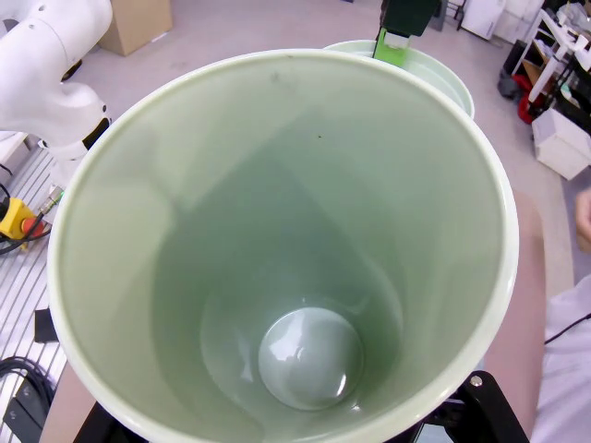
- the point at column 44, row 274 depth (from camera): 0.499 m
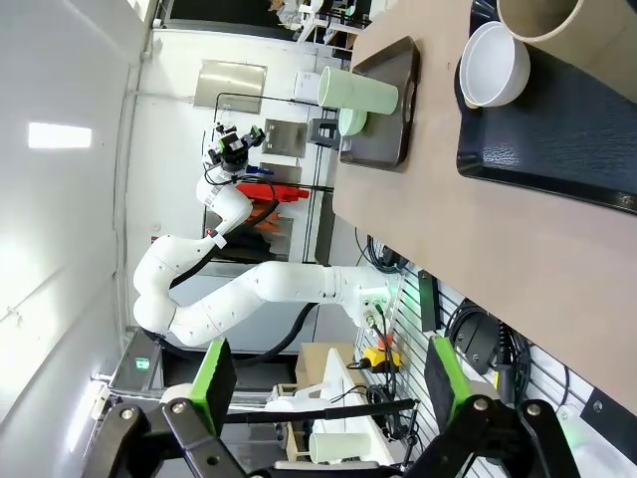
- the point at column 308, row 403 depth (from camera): 1.016 m
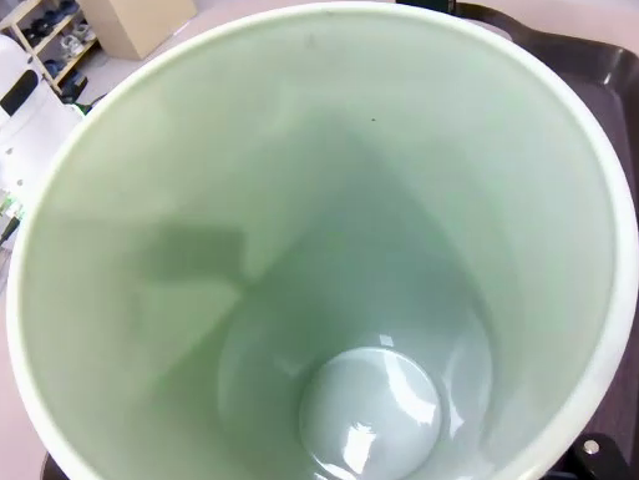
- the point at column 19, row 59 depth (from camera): 0.400 m
